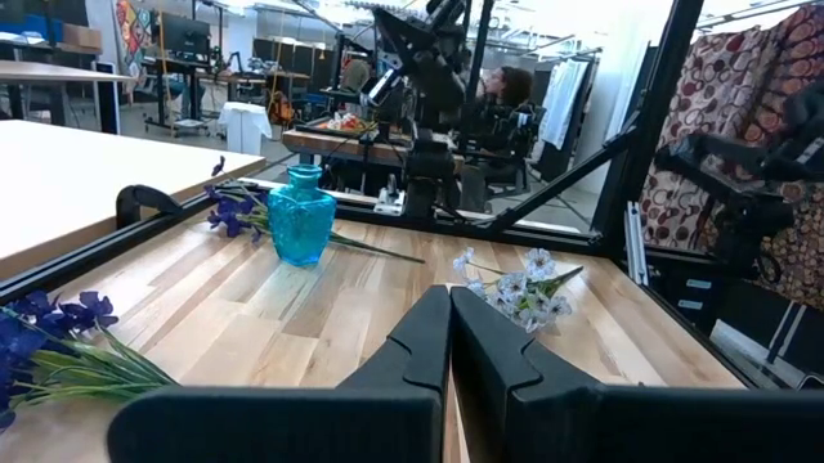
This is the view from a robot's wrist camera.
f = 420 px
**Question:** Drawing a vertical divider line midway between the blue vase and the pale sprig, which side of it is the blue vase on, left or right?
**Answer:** left

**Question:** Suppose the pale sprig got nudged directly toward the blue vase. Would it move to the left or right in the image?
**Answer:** left

